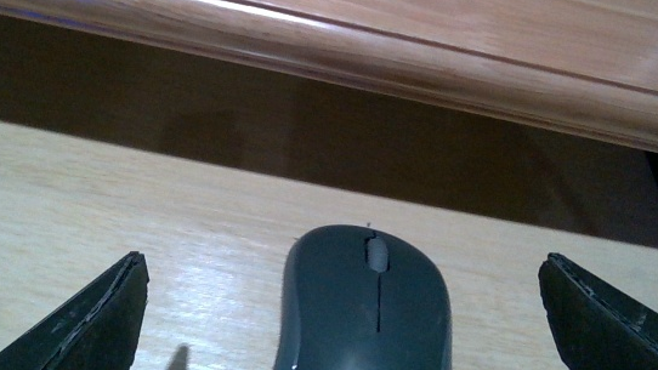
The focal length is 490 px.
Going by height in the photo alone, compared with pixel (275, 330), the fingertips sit higher.
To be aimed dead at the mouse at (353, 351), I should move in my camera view down.
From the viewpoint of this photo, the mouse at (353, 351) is 12.6 centimetres away.
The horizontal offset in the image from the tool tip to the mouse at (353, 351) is 0.6 centimetres right.
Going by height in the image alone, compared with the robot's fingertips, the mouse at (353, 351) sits lower.
